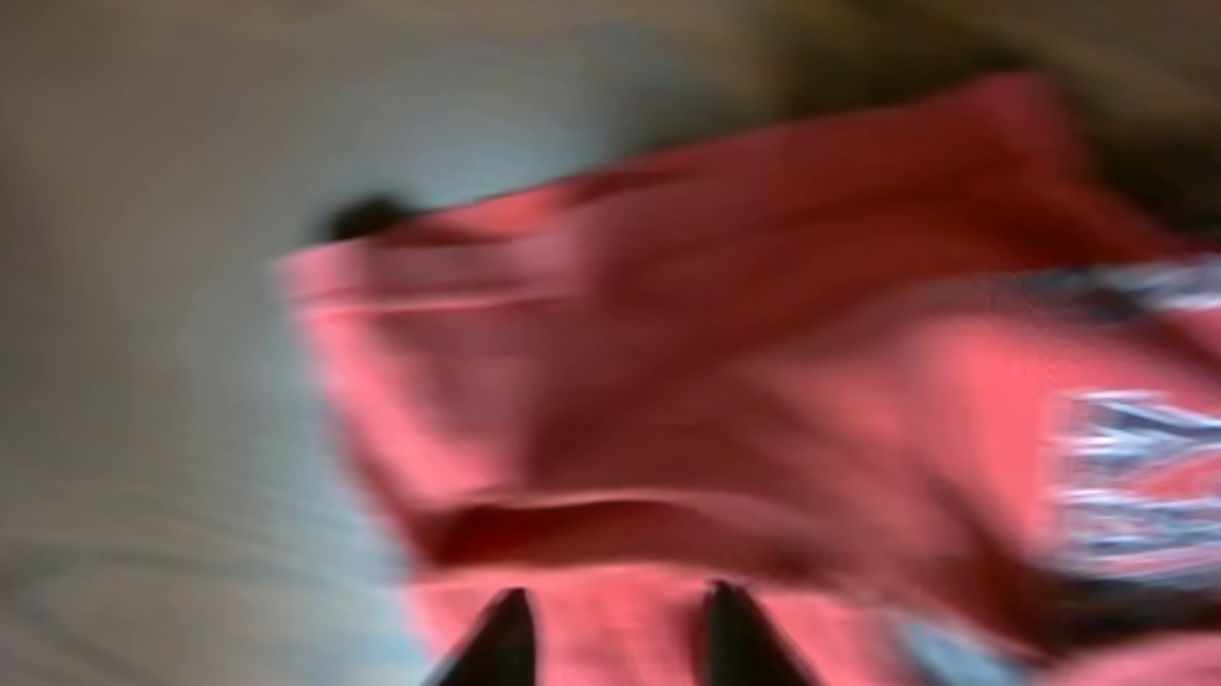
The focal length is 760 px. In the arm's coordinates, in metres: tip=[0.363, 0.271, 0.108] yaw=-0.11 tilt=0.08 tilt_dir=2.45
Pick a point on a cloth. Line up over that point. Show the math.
Cloth: pixel (750, 359)
Where the gripper would land: (648, 346)
Offset right in the image ≈ 0.025 m
Offset up in the image ≈ -0.001 m
Image right, in the arm's axes = (cos(yaw), sin(yaw)) = (cos(-0.11), sin(-0.11)) = (0.994, -0.110)
Image up, in the arm's axes = (-sin(yaw), cos(yaw)) = (0.110, 0.994)
Move = offset right × image right + offset up × image up = 0.025 × (0.994, -0.110) + (-0.001) × (0.110, 0.994) = (0.025, -0.004) m
Target = tip + move = (0.363, 0.271) + (0.025, -0.004) = (0.388, 0.267) m
Distance to move = √(0.025² + (-0.004)²) = 0.025 m
Lined up already (within 0.02 m)? 0.025 ≥ 0.02, so no
